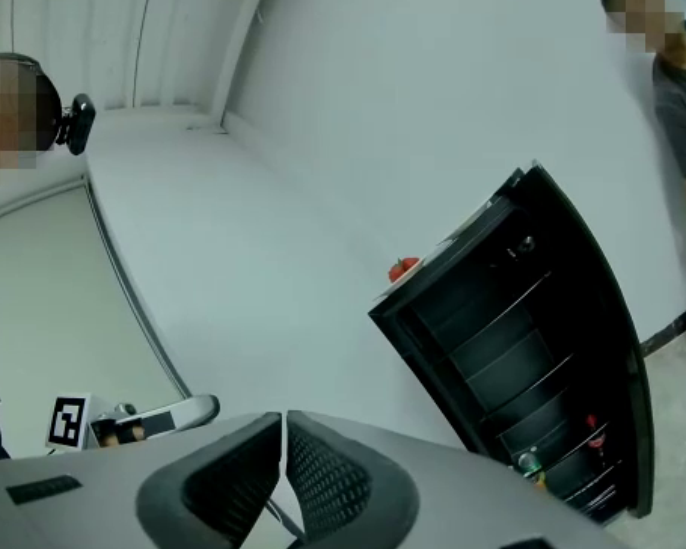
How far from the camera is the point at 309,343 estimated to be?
2.618ft

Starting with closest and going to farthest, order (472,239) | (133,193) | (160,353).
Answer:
(472,239) < (160,353) < (133,193)

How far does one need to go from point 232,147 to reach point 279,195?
0.596m

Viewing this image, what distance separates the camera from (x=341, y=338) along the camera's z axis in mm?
896

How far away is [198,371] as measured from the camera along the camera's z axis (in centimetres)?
51.5

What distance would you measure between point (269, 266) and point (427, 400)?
3.070ft

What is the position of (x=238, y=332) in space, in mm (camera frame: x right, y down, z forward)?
(-332, 186, 664)

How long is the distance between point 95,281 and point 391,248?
1381 mm

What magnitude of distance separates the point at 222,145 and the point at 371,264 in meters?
1.287

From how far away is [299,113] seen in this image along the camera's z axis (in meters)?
1.185

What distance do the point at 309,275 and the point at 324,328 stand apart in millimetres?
259

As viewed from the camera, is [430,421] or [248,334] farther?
[430,421]

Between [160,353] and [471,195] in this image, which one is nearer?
[160,353]

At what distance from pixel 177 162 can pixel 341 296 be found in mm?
1162

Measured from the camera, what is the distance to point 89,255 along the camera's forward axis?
63.5 cm

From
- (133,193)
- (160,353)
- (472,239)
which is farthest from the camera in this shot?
(133,193)

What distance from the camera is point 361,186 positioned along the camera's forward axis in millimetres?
1153

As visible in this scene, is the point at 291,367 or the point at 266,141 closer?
the point at 291,367

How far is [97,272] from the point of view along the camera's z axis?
626mm

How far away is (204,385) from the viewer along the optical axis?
0.504 meters

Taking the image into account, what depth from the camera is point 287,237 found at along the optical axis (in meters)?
1.086

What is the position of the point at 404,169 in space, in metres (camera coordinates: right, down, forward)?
(0.292, -0.477, 1.030)

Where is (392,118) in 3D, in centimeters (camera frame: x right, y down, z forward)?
(25.1, -71.1, 97.6)
